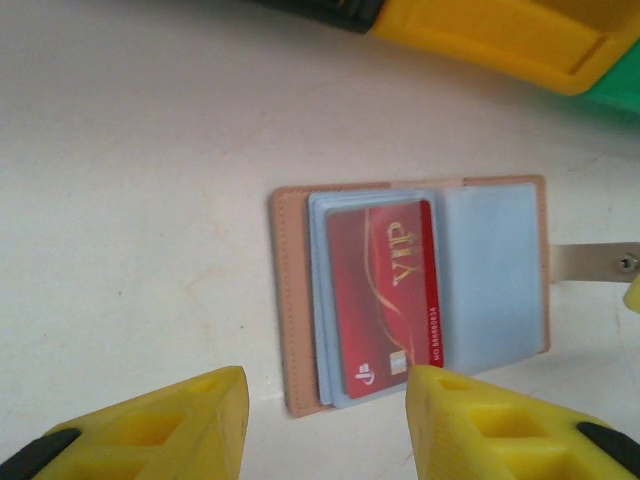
Q: If you stood in front of the camera facing into its lens, which hand would be on the side of the yellow plastic bin at (500, 30): right or left?
A: left
Q: If the camera had to face the yellow plastic bin at (500, 30) squarely, which way would it rotate, right or left?
A: right
